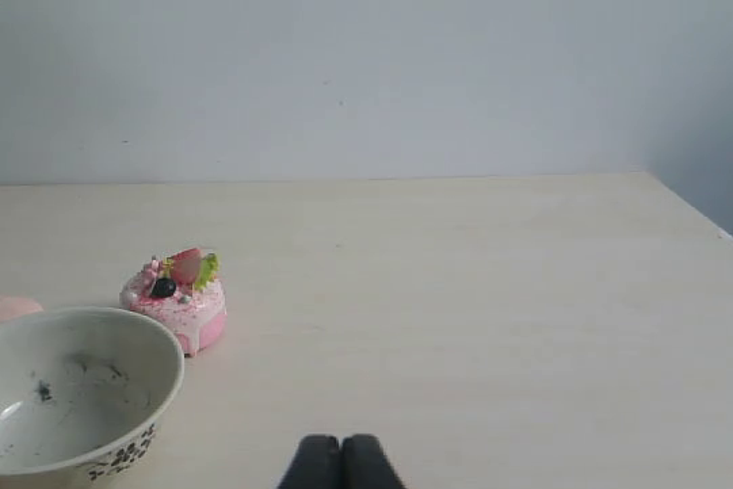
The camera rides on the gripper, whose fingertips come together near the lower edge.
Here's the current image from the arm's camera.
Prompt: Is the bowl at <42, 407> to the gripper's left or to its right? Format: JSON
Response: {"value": "left"}

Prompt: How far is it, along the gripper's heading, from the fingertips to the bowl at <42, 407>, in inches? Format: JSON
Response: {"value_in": 9.0}

